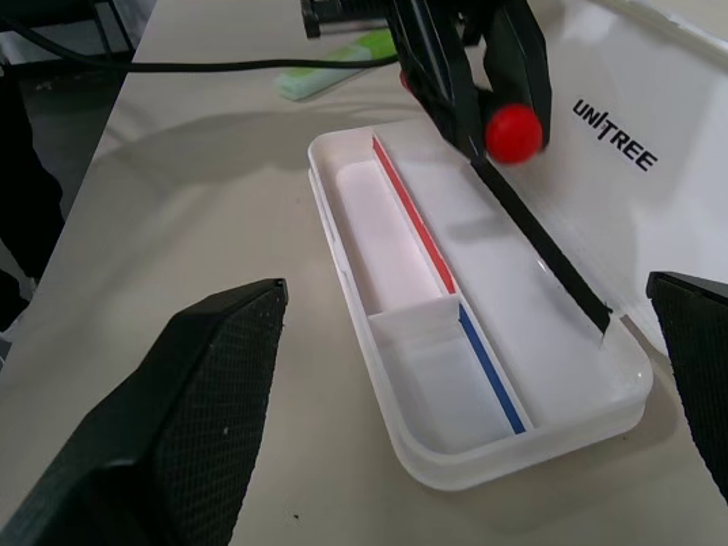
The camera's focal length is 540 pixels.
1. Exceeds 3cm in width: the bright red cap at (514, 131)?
no
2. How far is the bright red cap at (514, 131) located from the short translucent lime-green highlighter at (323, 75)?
It's about 22.5cm.
